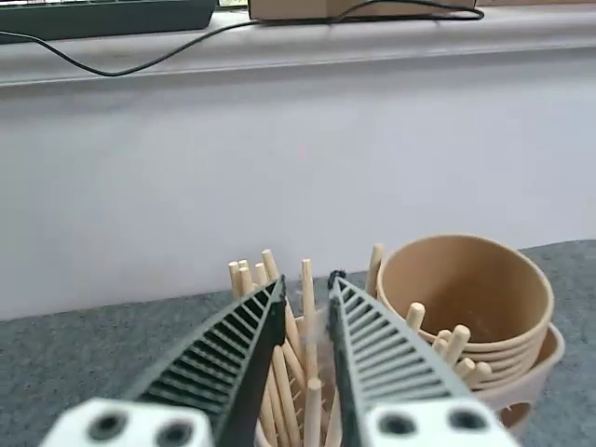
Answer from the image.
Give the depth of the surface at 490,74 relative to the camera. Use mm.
415mm
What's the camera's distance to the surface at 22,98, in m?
0.351m
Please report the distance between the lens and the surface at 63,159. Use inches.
15.0in
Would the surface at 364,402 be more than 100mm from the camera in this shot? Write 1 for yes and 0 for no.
0
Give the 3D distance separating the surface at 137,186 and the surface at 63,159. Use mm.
66mm
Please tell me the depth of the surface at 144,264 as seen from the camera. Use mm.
443mm
